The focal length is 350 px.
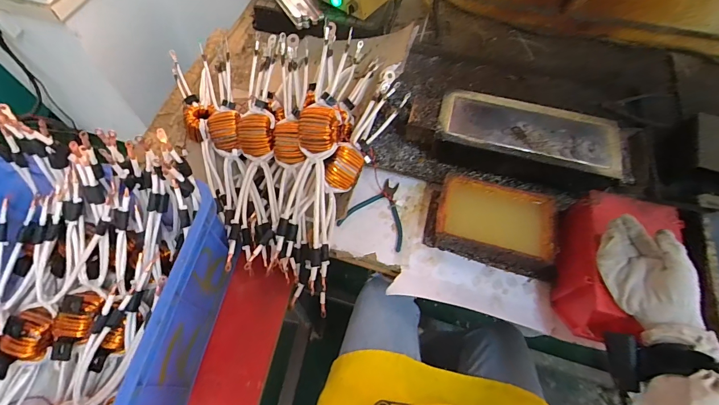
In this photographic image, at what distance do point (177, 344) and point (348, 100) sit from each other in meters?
0.551

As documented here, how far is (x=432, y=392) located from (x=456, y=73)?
73.4 centimetres

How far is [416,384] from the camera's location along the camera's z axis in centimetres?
58.8

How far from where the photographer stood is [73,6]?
108.5 cm

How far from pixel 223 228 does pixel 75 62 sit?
1061mm

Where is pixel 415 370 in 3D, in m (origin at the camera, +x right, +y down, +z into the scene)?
(0.096, 0.286, 0.602)

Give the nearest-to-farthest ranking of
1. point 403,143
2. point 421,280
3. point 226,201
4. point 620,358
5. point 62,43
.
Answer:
point 620,358
point 421,280
point 226,201
point 403,143
point 62,43

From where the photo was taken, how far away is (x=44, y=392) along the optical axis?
0.617 m

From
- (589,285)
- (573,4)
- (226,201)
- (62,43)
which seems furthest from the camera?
(62,43)

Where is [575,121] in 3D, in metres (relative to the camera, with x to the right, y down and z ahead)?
(0.438, -0.164, 0.714)

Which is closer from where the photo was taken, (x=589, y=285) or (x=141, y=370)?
(x=141, y=370)

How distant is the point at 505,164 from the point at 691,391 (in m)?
0.448

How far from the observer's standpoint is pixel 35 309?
0.599m

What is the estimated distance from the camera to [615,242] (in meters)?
0.496

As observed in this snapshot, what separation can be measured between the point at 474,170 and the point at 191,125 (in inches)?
24.43

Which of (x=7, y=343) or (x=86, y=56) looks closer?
(x=7, y=343)

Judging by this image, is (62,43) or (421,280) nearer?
(421,280)

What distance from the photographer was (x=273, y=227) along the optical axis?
2.188ft

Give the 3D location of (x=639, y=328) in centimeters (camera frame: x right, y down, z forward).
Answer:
(37.8, 17.0, 47.6)

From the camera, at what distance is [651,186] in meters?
0.710

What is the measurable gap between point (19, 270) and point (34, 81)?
3.851 feet

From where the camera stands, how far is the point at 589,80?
909mm

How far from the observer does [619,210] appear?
0.552 m
